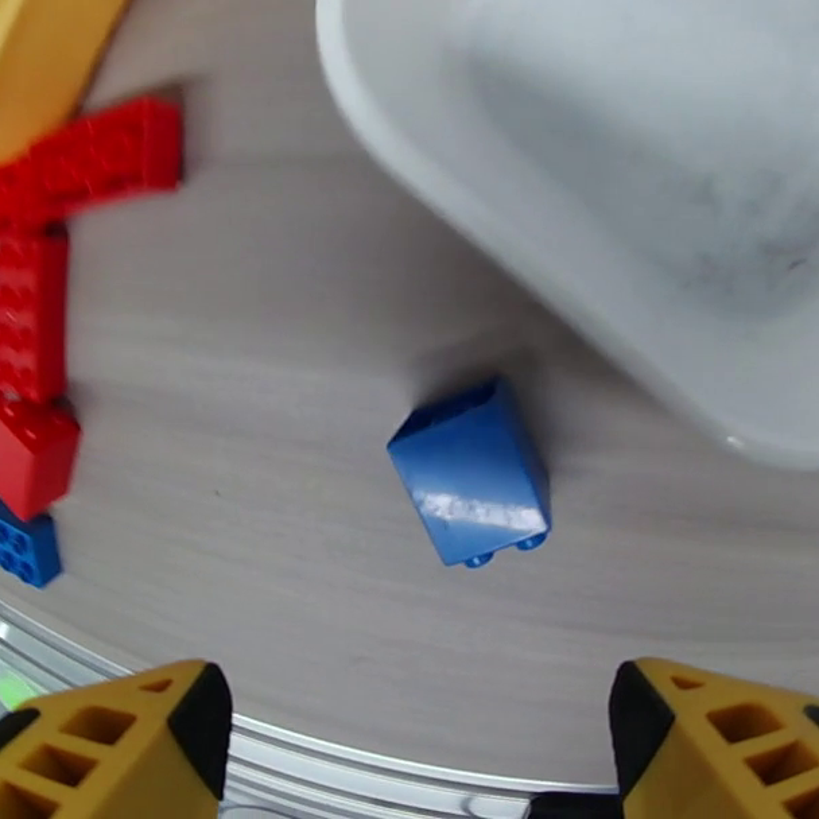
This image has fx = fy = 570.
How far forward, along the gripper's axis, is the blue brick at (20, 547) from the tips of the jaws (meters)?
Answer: 0.10 m ahead.
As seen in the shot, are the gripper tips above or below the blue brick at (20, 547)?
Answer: The gripper tips appear below the blue brick at (20, 547) in the shot.
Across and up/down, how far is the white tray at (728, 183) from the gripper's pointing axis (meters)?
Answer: Shift 0.08 m to the right and 0.08 m up.
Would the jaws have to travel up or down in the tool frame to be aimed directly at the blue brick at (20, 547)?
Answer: You'd move down.
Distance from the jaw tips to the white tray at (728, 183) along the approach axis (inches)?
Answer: Something like 4 in.
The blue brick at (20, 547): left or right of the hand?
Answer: Should be left.
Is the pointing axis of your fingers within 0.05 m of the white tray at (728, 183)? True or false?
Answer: false
